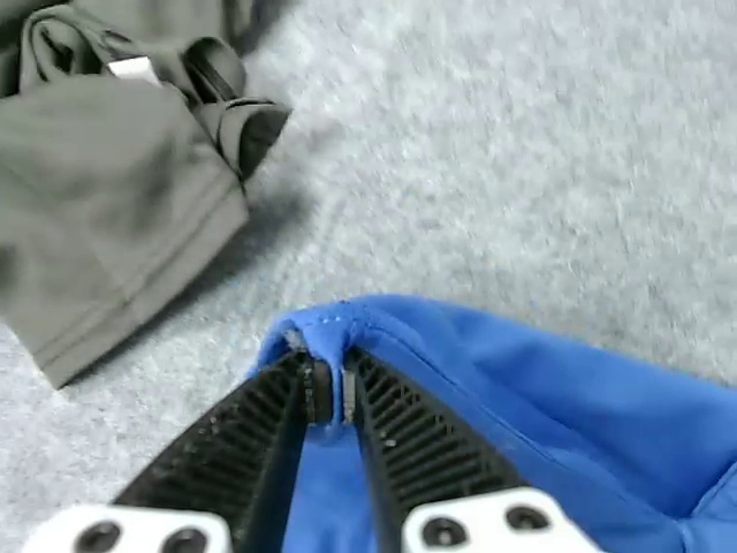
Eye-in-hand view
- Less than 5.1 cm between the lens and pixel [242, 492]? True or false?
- False
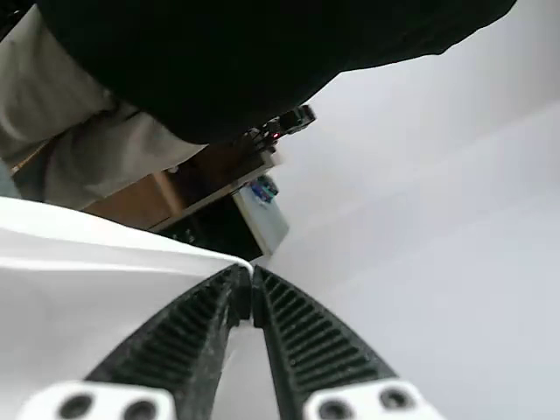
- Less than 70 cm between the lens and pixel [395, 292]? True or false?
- False
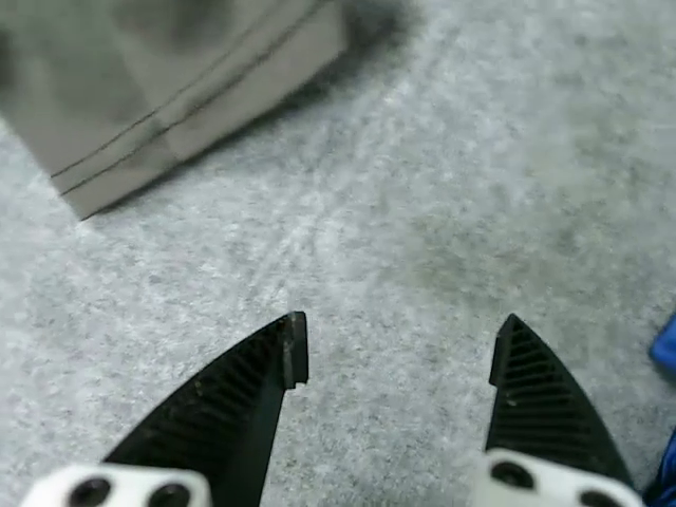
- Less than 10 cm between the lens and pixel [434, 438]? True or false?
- False
